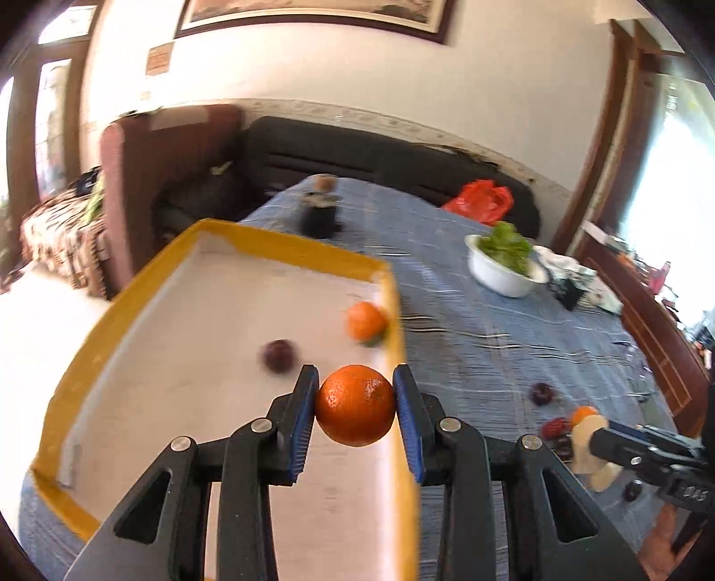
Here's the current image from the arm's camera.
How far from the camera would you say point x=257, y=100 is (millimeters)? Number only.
1341

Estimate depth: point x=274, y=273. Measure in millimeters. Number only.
300

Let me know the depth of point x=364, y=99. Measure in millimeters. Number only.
1322

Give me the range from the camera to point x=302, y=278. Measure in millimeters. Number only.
306

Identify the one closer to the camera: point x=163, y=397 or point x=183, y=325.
point x=163, y=397

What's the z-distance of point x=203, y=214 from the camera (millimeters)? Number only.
1030

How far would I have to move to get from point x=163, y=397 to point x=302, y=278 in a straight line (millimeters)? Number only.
196

